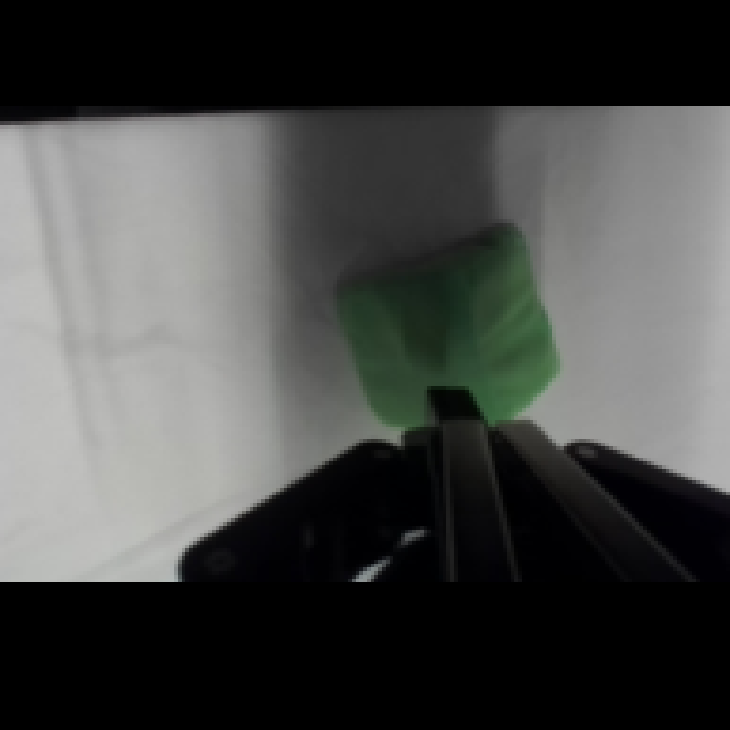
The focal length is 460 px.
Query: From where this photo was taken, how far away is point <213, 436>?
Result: Depth: 9.7 in.
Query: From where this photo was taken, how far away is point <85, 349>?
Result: Depth: 9.0 in.
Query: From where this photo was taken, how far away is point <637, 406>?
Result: Depth: 10.2 in.
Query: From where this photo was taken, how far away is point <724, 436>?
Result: Depth: 10.5 in.
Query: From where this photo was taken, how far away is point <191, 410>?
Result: Depth: 9.5 in.
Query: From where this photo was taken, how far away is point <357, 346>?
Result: Depth: 8.8 in.
